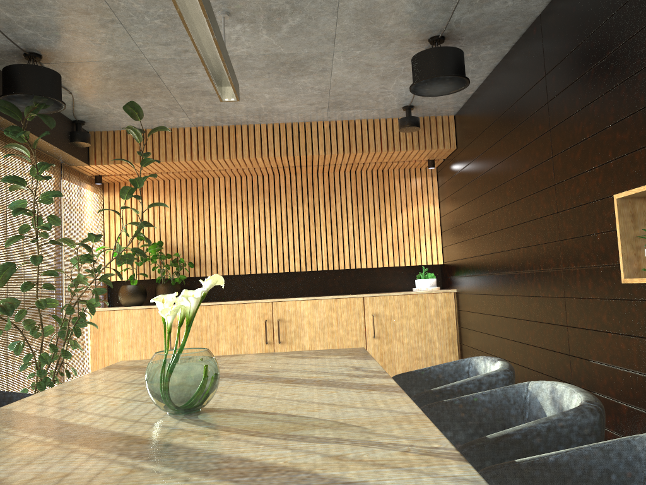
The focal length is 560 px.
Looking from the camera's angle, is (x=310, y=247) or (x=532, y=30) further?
(x=310, y=247)

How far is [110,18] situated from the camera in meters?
4.22

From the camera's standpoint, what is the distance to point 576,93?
13.0 feet

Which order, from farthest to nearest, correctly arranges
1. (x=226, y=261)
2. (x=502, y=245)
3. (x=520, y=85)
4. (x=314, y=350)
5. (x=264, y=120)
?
1. (x=226, y=261)
2. (x=264, y=120)
3. (x=502, y=245)
4. (x=520, y=85)
5. (x=314, y=350)

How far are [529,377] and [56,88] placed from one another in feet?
15.9

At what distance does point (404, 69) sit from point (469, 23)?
1.00m

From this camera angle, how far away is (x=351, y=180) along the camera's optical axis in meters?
8.41

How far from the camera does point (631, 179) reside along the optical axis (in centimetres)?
336

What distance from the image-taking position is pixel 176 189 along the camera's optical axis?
26.7 ft

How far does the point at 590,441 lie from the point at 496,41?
3975mm

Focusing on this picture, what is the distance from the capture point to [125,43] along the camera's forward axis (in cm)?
464

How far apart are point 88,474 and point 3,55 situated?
4456 millimetres

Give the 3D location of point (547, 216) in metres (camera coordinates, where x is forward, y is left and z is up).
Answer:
(4.54, -1.83, 0.21)

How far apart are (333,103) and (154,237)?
11.2ft

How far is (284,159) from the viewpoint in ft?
23.7

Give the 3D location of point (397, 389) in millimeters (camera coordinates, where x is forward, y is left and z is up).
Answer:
(2473, -330, -648)

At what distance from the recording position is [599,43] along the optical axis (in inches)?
143

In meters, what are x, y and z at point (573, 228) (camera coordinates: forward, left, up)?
(4.11, -1.84, 0.10)

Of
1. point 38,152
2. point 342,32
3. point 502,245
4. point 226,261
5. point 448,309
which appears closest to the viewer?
point 342,32

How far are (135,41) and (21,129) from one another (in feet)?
4.23

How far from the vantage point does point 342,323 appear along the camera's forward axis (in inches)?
293

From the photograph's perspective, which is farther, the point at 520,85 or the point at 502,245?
the point at 502,245

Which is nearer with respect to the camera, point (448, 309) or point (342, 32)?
point (342, 32)
